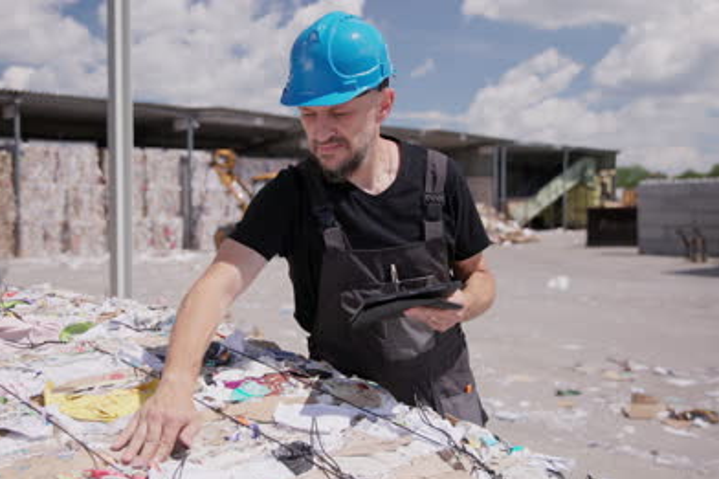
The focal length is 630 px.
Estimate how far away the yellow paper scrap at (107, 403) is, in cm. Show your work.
Edge pixels: (43, 396), (155, 387)
Actual size: about 30.6 cm
Apparent size = sqrt((155 - 43)^2 + (396 - 387)^2) = 112 px
Distance = focal length * actual size / apparent size = 630 * 30.6 / 112 = 172.1 cm
